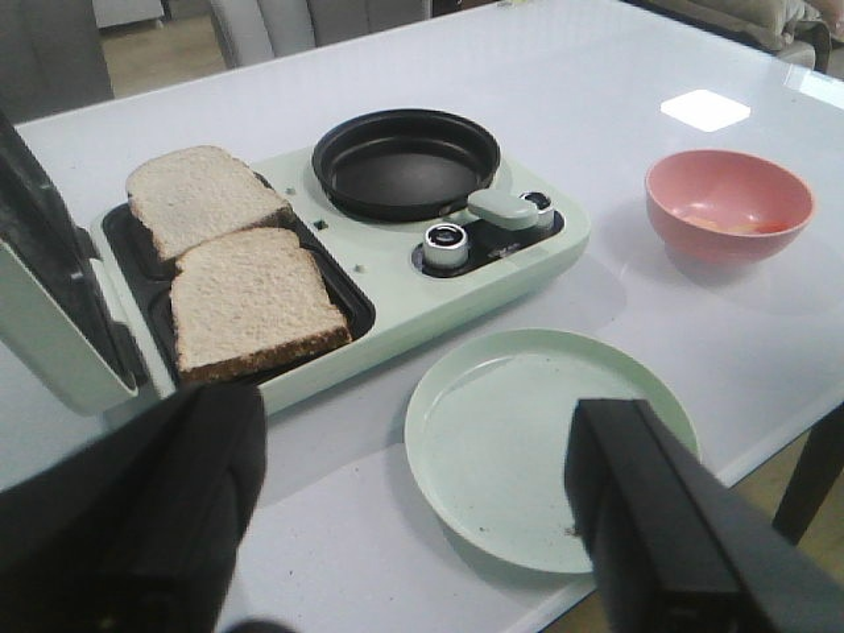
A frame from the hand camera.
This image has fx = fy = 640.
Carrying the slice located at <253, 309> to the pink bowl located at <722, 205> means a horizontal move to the right in the frame.
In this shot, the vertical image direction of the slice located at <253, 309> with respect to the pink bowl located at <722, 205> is down.
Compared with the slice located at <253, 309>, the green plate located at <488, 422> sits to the right in the photo.
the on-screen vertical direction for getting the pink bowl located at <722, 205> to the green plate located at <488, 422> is down
